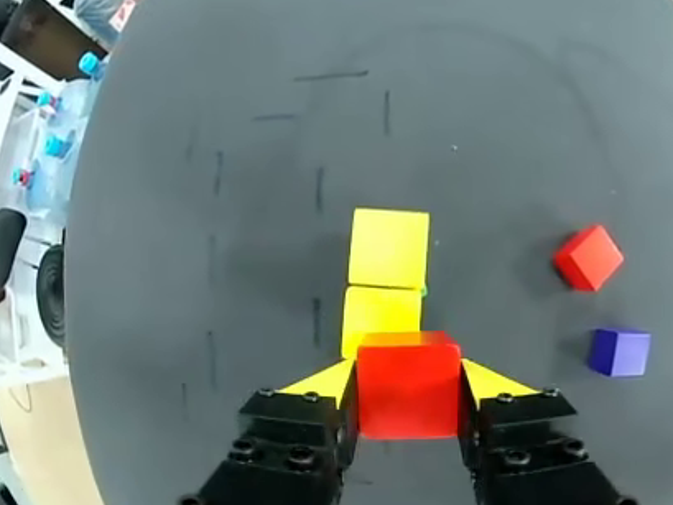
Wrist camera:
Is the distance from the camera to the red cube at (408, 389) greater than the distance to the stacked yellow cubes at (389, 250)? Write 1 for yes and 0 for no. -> 0
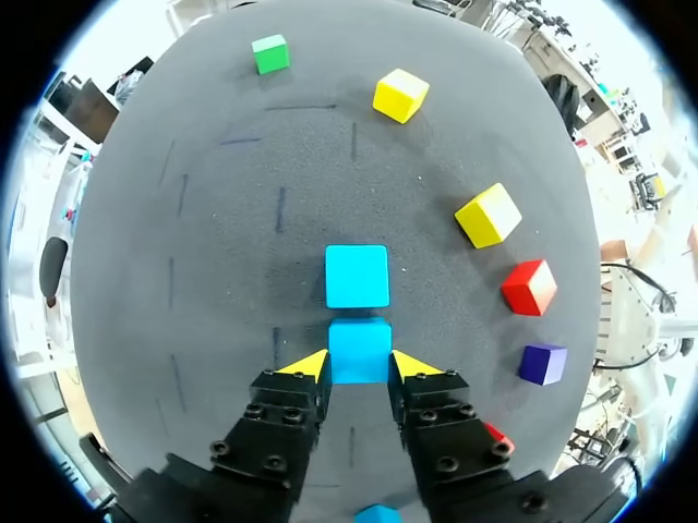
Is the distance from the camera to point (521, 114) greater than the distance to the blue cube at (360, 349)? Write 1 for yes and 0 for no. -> 1
